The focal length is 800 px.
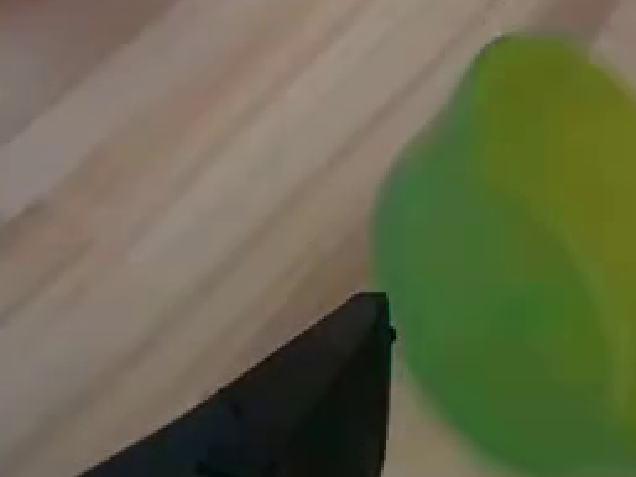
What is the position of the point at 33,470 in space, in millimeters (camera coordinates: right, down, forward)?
(-92, 77, 295)

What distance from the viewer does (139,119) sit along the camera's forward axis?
333mm

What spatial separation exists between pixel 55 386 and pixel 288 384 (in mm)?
240

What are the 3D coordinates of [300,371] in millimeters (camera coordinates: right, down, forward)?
(-1, 13, 84)

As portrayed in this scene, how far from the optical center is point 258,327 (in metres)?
0.317

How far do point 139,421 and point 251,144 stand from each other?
11.3 cm

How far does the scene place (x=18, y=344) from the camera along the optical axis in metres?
0.305

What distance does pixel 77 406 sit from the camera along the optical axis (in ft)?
0.991

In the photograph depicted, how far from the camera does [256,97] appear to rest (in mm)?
342

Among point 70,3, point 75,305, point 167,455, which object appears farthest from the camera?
point 70,3

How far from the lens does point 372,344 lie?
0.093 meters

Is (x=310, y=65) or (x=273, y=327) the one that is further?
(x=310, y=65)

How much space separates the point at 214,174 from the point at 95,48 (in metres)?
0.069

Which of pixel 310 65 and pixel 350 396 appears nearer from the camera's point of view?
pixel 350 396

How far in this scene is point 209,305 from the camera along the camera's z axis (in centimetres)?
31.7

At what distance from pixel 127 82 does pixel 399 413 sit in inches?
6.64

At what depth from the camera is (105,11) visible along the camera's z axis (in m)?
0.343

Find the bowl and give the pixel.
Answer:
[548, 292]
